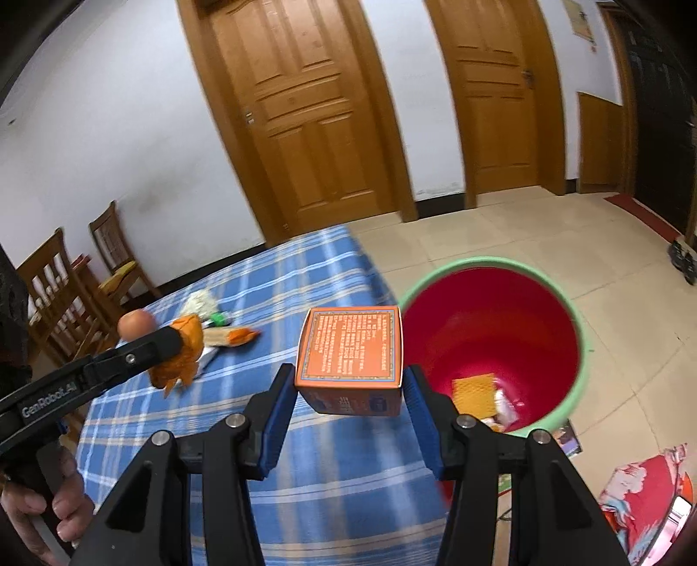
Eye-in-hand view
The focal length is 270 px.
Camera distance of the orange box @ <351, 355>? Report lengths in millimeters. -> 115 millimeters.
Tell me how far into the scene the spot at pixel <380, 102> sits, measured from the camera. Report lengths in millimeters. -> 1141 millimeters.
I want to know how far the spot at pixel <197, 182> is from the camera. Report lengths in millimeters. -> 1321 millimeters.
